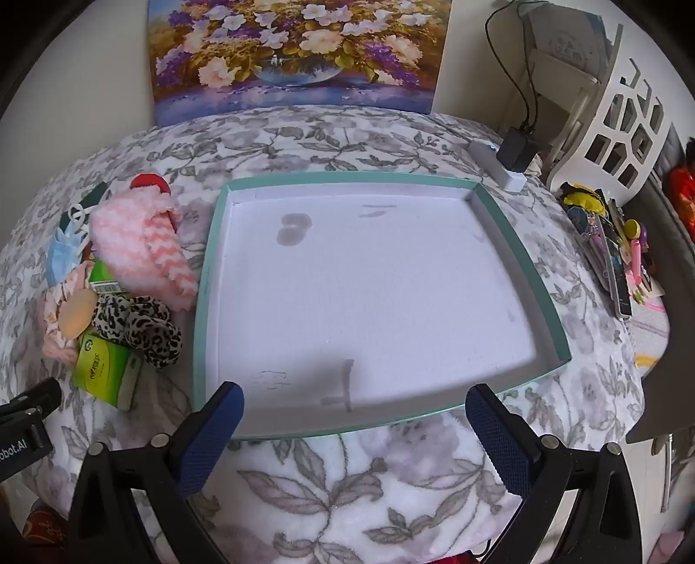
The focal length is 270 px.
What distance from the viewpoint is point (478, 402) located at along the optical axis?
0.09 m

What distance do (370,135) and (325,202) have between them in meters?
0.20

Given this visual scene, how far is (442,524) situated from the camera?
0.13 meters

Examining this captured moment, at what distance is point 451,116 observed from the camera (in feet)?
1.60

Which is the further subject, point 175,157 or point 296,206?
point 175,157

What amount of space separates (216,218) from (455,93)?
622 mm

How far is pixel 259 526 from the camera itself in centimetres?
12.2

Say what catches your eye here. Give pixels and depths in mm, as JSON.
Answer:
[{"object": "bare tray", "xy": [513, 242], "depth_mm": 246}]

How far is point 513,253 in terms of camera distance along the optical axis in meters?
0.25

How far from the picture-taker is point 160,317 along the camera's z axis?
0.497 feet

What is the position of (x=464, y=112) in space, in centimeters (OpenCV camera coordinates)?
(28.4, -49.0, 50.0)

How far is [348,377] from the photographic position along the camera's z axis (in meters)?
0.18

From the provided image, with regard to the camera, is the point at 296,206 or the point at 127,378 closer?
the point at 127,378

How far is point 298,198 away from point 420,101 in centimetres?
41.4

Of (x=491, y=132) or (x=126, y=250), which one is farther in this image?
(x=491, y=132)

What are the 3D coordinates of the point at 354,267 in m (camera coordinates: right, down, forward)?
(0.002, -0.032, 0.227)

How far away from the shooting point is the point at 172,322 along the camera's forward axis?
185mm

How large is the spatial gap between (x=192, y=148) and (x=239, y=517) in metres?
0.47
